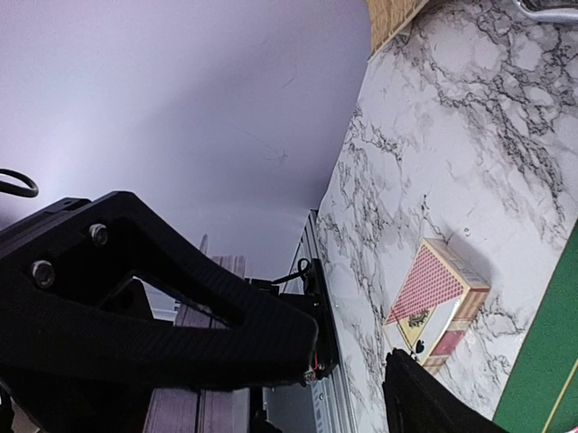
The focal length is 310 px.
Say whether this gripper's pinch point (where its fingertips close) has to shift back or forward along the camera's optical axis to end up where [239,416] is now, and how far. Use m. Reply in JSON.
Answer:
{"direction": "back", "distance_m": 0.043}

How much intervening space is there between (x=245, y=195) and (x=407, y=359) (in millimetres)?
519

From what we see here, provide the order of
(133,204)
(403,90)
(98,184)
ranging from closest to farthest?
(133,204)
(403,90)
(98,184)

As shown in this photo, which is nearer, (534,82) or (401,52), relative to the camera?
(534,82)

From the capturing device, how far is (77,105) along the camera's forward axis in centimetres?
43.7

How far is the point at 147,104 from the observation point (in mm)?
458

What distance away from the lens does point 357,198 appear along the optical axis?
15.71 inches

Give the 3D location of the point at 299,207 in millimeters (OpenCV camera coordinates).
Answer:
(35, -14, 611)

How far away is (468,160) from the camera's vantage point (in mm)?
199

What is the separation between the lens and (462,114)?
0.679 feet

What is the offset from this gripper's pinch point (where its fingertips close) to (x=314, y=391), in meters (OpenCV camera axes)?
(0.050, 0.219, 0.328)

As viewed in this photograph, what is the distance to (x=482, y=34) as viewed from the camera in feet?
0.586

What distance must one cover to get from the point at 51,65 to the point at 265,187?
457 millimetres

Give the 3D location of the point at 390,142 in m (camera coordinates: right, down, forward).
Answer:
(0.121, -0.080, 0.326)

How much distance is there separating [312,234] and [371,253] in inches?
9.73

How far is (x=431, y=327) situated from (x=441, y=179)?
0.119 meters

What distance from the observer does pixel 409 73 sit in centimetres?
29.3

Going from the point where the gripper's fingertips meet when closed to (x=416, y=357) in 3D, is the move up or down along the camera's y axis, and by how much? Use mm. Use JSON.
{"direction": "down", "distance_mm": 51}

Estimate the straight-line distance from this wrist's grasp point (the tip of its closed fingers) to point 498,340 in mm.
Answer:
140

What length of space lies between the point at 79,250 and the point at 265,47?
44.3 centimetres

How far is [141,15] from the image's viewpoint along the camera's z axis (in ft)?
1.217

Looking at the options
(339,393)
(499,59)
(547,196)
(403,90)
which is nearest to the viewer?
(547,196)

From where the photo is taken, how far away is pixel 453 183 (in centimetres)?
21.4

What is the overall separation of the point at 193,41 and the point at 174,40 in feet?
0.098

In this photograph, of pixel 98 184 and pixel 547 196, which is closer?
pixel 547 196

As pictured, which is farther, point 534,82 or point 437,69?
point 437,69

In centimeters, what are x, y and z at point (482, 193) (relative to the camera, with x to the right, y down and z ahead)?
(13.7, -1.4, 18.1)
